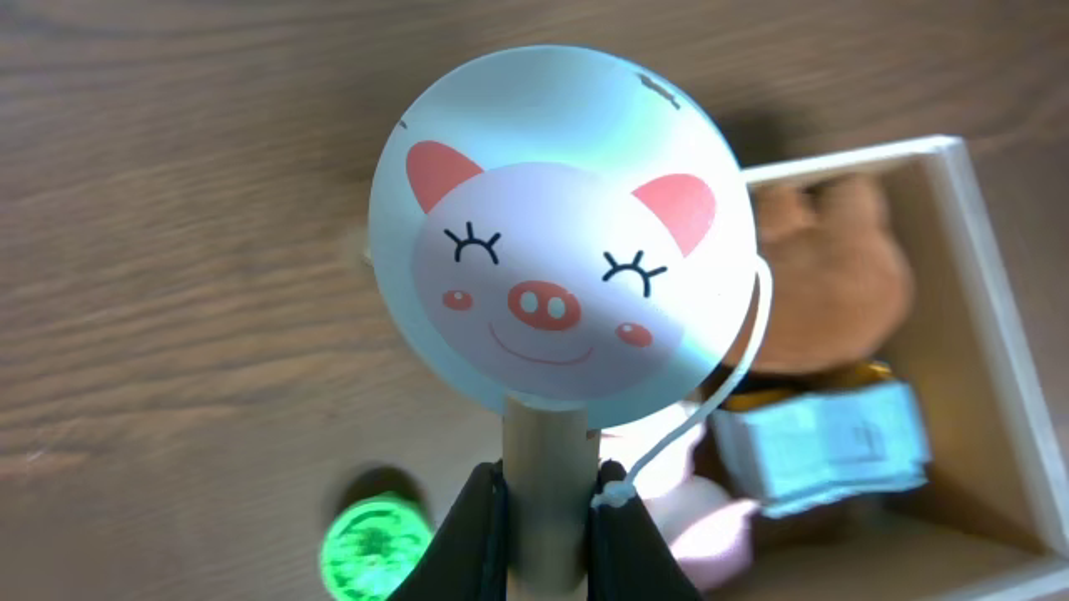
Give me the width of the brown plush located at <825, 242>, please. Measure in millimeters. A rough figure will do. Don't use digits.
Sixty-four millimetres.
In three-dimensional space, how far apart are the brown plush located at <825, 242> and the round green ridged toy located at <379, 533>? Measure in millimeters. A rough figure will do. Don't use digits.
Two hundred forty-four millimetres.
